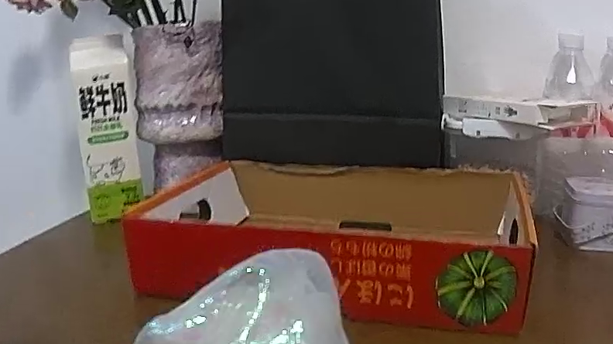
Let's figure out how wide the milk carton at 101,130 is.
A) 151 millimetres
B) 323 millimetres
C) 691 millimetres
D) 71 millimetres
D
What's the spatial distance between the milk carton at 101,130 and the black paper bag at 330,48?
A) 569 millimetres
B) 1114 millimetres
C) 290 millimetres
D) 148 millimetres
C
